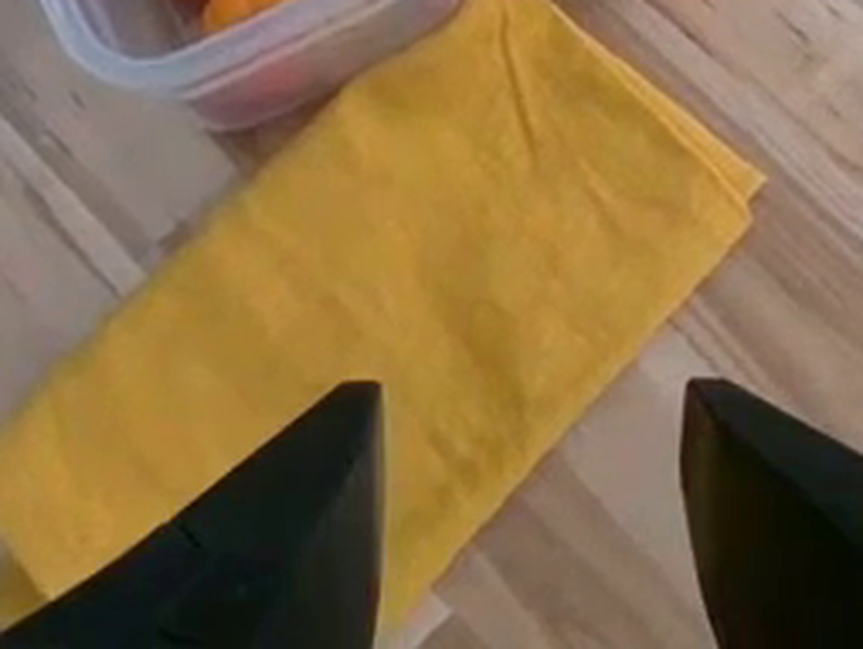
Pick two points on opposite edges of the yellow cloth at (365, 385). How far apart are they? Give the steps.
True span ≈ 12.0 cm
Edges: (198, 238), (502, 505)
Apparent span = √((502 - 198)² + (505 - 238)²) = 405 px
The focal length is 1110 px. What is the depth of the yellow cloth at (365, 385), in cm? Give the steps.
Depth = focal length · true span / apparent span = 1110 · 12.0 / 405 = 32.9 cm
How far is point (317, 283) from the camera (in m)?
0.331
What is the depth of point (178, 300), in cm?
33.0
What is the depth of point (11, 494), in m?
0.317
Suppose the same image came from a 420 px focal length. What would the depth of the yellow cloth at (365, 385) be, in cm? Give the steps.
Depth = focal length · true span / apparent span = 420 · 12.0 / 405 = 12.4 cm
